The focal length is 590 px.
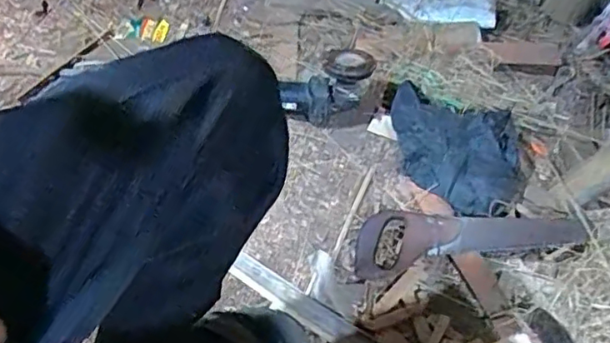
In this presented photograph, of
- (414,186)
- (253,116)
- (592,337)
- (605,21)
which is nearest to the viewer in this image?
(253,116)

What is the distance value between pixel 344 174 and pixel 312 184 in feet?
0.184

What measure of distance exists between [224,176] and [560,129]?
77.5cm

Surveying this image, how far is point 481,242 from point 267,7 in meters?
0.684

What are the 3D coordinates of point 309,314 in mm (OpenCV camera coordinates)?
(6, 198, 816)

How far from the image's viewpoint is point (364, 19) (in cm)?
119.3

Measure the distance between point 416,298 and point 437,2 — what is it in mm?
677

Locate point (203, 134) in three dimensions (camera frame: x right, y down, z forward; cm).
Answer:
(-7.3, -2.7, 42.6)

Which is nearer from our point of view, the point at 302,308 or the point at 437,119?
the point at 302,308

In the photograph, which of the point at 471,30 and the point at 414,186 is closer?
the point at 414,186

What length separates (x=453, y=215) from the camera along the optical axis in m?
0.895

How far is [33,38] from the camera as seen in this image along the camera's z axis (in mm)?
1119

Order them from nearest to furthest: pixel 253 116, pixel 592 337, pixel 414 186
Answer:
1. pixel 253 116
2. pixel 592 337
3. pixel 414 186

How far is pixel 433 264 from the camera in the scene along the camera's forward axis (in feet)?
2.816

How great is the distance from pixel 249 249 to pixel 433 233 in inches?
11.02

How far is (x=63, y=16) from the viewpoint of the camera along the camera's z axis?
1.159 m

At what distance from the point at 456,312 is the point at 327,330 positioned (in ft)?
0.590

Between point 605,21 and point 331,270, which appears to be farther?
point 605,21

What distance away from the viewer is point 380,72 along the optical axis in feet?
3.665

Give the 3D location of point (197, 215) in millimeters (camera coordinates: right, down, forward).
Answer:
(-89, 36, 483)

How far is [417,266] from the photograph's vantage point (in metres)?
0.860

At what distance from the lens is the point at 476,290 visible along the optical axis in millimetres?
830

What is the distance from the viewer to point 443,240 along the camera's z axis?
2.858 feet
